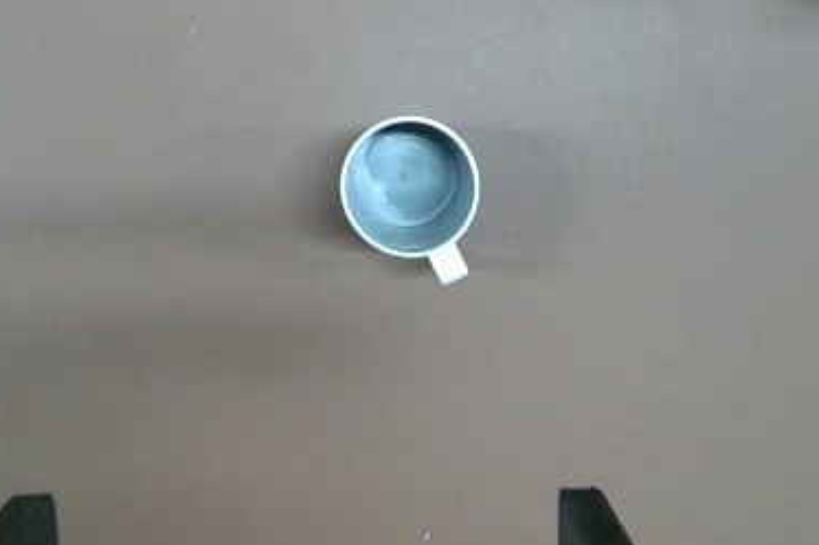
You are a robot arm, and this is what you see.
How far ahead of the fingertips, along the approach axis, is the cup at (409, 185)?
43.0 cm
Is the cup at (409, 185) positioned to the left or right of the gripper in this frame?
Right
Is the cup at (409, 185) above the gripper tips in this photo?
Yes
